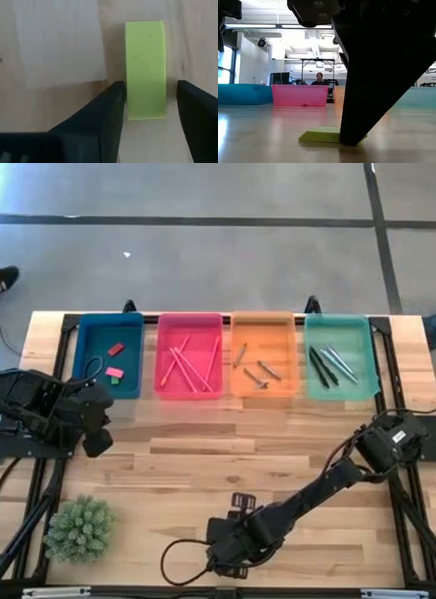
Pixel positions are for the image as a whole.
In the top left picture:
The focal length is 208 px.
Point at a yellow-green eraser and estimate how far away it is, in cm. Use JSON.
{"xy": [146, 66], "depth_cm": 9.2}
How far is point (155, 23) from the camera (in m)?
0.094
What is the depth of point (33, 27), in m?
0.102
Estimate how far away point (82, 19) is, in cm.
10.2
